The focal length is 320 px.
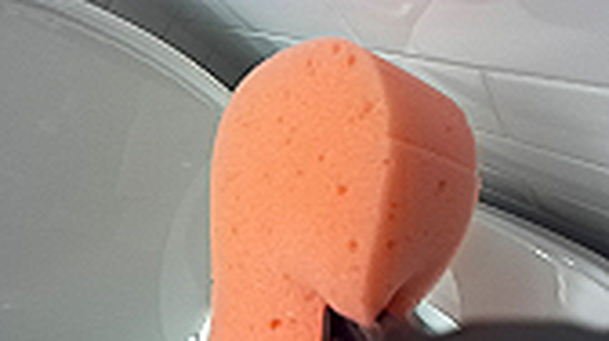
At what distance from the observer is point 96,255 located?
0.328 meters

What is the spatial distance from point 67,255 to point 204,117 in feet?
0.640

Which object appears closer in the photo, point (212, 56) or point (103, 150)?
point (103, 150)

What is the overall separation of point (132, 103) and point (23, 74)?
0.266ft

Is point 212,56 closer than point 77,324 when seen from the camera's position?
No

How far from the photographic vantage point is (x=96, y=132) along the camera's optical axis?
30.1 cm

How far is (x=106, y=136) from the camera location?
0.305 meters

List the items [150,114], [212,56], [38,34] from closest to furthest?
1. [38,34]
2. [150,114]
3. [212,56]

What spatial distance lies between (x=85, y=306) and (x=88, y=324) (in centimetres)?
2.1

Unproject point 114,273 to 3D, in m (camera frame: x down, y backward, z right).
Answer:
(0.109, -0.340, -0.196)

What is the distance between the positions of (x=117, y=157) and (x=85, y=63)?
0.291 feet

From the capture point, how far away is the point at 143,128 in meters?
0.310

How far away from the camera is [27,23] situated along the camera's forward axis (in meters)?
0.240

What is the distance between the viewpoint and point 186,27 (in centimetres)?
51.5

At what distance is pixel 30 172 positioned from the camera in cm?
28.4

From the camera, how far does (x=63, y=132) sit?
0.288m

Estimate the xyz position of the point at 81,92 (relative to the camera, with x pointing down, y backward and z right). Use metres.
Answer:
(-0.072, -0.280, -0.191)
